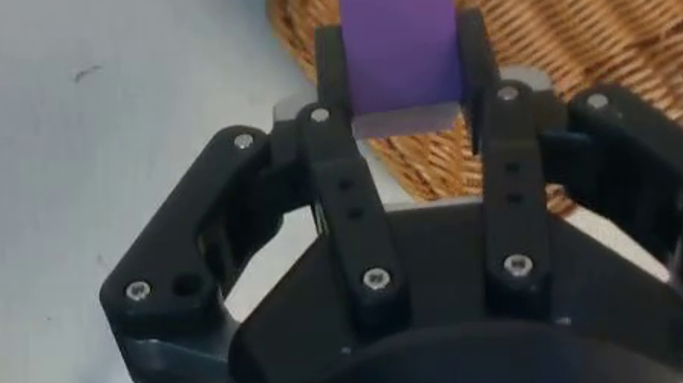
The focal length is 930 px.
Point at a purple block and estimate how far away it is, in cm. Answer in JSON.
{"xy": [403, 74], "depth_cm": 20.7}
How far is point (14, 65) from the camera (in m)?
0.446
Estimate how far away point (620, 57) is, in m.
0.425
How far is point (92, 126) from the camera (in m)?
0.470
